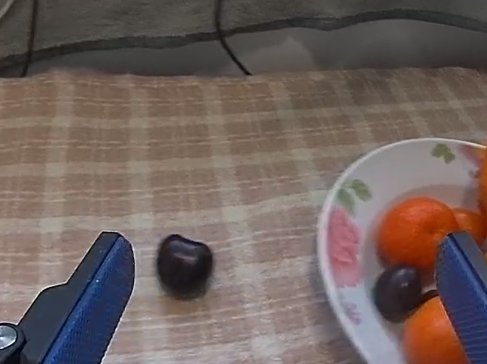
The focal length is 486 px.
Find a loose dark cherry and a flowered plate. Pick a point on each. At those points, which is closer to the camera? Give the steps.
Loose dark cherry: pixel (184, 265), depth: about 20.3 cm
Flowered plate: pixel (346, 209), depth: about 23.5 cm
Depths: 20.3 < 23.5
Answer: loose dark cherry
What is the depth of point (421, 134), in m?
0.34
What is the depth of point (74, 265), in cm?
20.9
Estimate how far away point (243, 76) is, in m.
0.36
